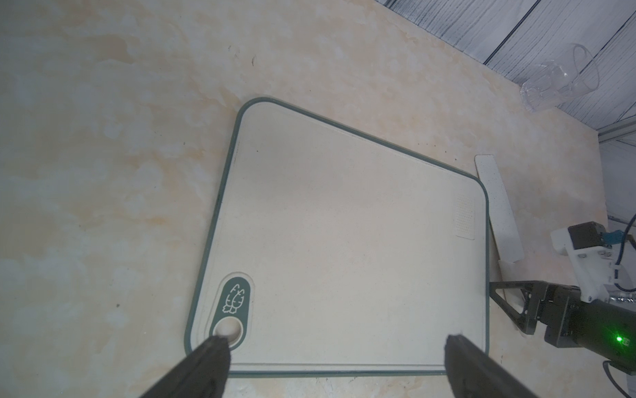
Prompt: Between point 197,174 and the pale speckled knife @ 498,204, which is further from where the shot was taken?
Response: pale speckled knife @ 498,204

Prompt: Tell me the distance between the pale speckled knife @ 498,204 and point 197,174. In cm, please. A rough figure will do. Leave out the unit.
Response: 47

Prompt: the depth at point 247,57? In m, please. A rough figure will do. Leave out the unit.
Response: 0.29

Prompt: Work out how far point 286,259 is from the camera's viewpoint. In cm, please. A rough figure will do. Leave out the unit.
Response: 26

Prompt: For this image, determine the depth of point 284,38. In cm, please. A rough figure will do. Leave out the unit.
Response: 31

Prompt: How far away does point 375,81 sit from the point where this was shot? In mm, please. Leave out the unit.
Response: 353

